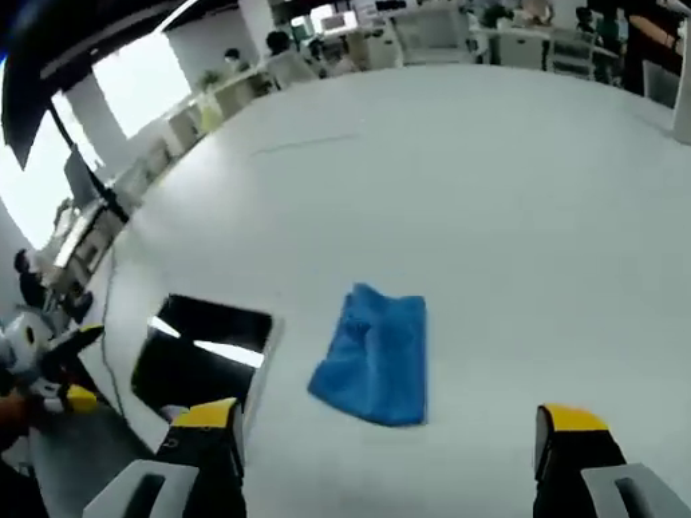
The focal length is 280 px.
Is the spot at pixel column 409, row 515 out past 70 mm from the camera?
yes
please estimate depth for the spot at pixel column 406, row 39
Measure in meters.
1.366 m
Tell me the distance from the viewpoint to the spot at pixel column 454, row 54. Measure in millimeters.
1306 mm
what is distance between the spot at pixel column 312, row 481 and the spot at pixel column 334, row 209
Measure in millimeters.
310 mm
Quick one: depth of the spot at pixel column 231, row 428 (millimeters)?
81 mm
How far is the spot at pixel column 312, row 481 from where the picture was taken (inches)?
6.7 in
